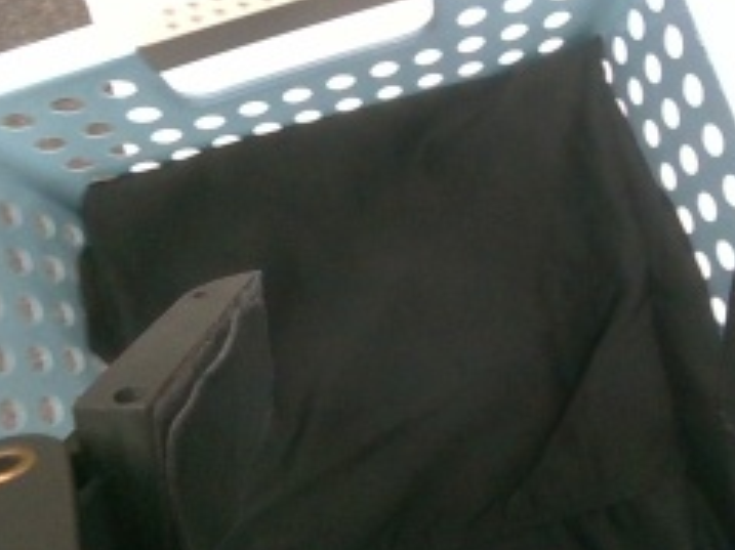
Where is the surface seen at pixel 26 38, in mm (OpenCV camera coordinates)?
(-494, -346, 1019)

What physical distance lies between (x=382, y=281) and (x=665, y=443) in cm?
10.9

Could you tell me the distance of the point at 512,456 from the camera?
219 mm

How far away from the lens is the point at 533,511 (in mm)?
215

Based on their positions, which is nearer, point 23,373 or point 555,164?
point 23,373

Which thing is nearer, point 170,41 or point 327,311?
point 170,41

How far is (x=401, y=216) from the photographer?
0.779ft

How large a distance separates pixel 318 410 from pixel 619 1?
0.162 metres

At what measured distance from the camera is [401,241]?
0.236 metres

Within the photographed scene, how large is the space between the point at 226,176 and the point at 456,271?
3.41 inches

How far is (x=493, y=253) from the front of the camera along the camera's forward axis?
231 millimetres

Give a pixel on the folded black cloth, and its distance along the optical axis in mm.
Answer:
[441, 367], 227 mm

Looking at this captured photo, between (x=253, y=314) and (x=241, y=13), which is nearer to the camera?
(x=253, y=314)

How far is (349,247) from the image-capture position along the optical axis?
0.780 ft

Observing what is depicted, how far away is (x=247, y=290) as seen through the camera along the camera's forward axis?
9.8cm

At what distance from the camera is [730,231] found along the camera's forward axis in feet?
0.575

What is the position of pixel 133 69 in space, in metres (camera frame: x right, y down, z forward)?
(-0.062, -0.055, 0.184)

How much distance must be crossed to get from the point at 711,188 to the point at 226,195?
157 mm
